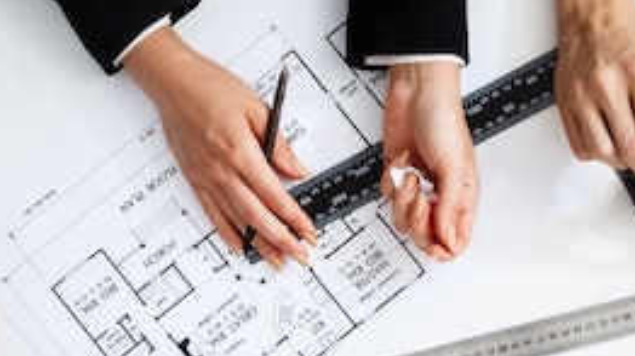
the black pen depth: 4 feet.
distance from camera to the surface at (132, 6): 4 feet.
distance camera to the surface at (136, 1): 4 feet.
the surface at (289, 279) depth (from camera): 4 feet.
the surface at (156, 185) camera distance: 4 feet.
